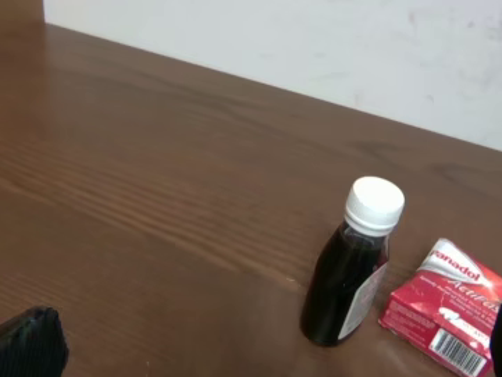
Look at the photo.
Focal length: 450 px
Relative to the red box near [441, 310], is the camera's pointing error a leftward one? yes
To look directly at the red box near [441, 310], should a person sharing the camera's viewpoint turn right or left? right
